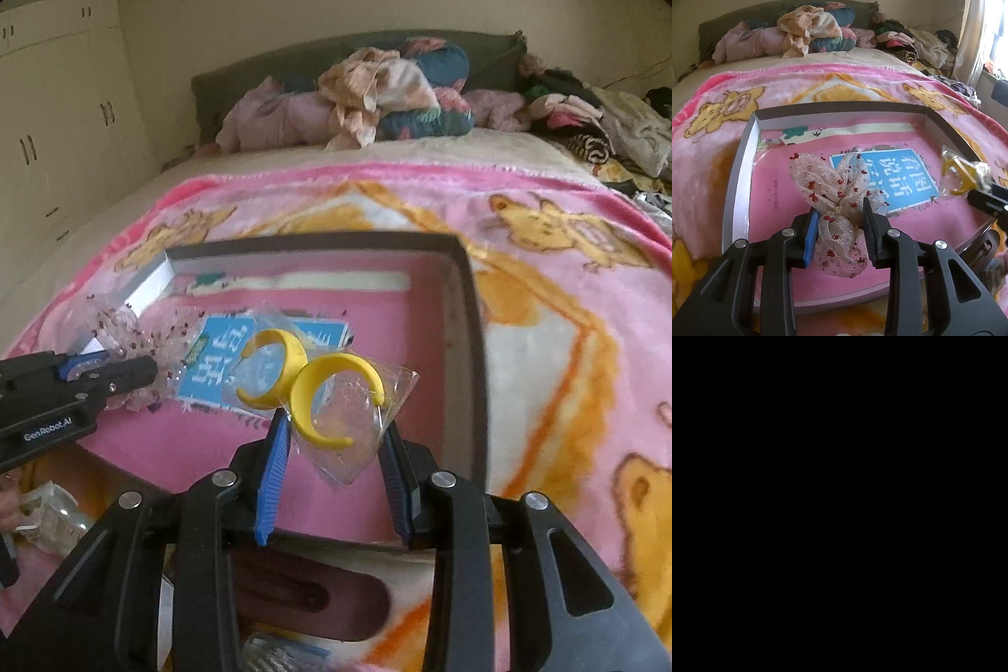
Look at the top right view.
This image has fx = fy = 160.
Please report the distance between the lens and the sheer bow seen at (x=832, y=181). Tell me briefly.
11.6 cm.
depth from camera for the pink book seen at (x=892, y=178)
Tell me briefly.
The camera is 17.6 cm from the pink book seen at (x=892, y=178).
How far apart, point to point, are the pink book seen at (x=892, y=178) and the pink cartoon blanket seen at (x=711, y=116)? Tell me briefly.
I get 38.0 cm.
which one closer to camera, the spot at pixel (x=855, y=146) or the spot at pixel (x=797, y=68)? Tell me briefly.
Going with the spot at pixel (x=855, y=146).
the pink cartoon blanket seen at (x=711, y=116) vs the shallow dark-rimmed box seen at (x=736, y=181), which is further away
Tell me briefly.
Probably the pink cartoon blanket.
